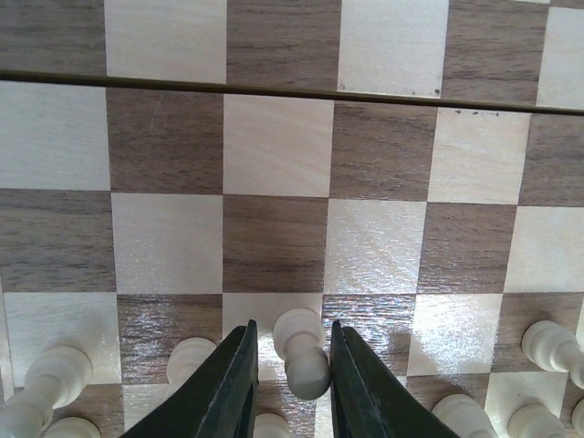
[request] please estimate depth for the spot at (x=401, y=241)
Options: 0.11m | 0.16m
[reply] 0.11m
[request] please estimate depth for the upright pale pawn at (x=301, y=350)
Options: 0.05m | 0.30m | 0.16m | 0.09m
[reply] 0.09m
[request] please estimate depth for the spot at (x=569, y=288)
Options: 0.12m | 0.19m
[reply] 0.12m
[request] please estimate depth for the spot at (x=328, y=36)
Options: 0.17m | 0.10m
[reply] 0.10m
